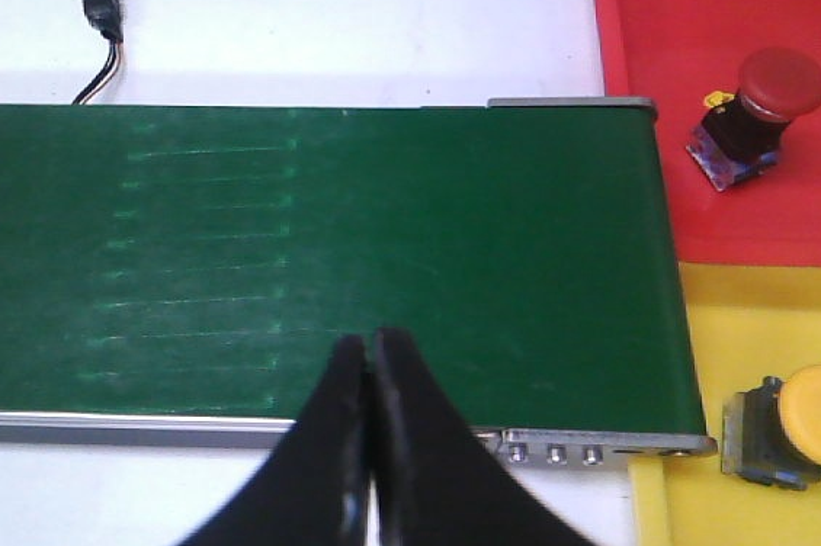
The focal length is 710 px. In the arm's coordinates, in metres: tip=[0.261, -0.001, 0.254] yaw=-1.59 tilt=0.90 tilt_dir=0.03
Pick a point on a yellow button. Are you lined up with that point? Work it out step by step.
Yellow button: pixel (810, 392)
Spot straight below the gripper: (413, 521)
Error right in the picture: about 0.149 m
Error up in the picture: about 0.040 m
Picture right, in the arm's axes = (cos(yaw), sin(yaw)) = (cos(-1.59), sin(-1.59)) = (-0.019, -1.000)
Picture up, in the arm's axes = (-sin(yaw), cos(yaw)) = (1.000, -0.019)
Move = error right * picture right + error up * picture up = 0.149 * (-0.019, -1.000) + 0.040 * (1.000, -0.019) = (0.037, -0.150) m
Goal = tip + move = (0.261, -0.001) + (0.037, -0.150) = (0.298, -0.151) m
Length of the move = sqrt(0.037^2 + (-0.150)^2) = 0.154 m
Lined up (within 0.02 m)? 0.154 >= 0.02, so no
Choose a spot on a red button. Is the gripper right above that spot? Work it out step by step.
Red button: pixel (781, 79)
Spot straight below the gripper: (413, 521)
Error right in the picture: about 0.178 m
Error up in the picture: about 0.181 m
Picture right, in the arm's axes = (cos(yaw), sin(yaw)) = (cos(-1.59), sin(-1.59)) = (-0.019, -1.000)
Picture up, in the arm's axes = (-sin(yaw), cos(yaw)) = (1.000, -0.019)
Move = error right * picture right + error up * picture up = 0.178 * (-0.019, -1.000) + 0.181 * (1.000, -0.019) = (0.178, -0.181) m
Goal = tip + move = (0.261, -0.001) + (0.178, -0.181) = (0.439, -0.182) m
Length of the move = sqrt(0.178^2 + (-0.181)^2) = 0.254 m
Lined up (within 0.02 m)? 0.254 >= 0.02, so no
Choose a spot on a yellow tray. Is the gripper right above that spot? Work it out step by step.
Yellow tray: pixel (765, 320)
Spot straight below the gripper: (413, 521)
Error right in the picture: about 0.175 m
Error up in the picture: about 0.094 m
Picture right, in the arm's axes = (cos(yaw), sin(yaw)) = (cos(-1.59), sin(-1.59)) = (-0.019, -1.000)
Picture up, in the arm's axes = (-sin(yaw), cos(yaw)) = (1.000, -0.019)
Move = error right * picture right + error up * picture up = 0.175 * (-0.019, -1.000) + 0.094 * (1.000, -0.019) = (0.091, -0.177) m
Goal = tip + move = (0.261, -0.001) + (0.091, -0.177) = (0.352, -0.178) m
Length of the move = sqrt(0.091^2 + (-0.177)^2) = 0.199 m
Lined up (within 0.02 m)? 0.199 >= 0.02, so no
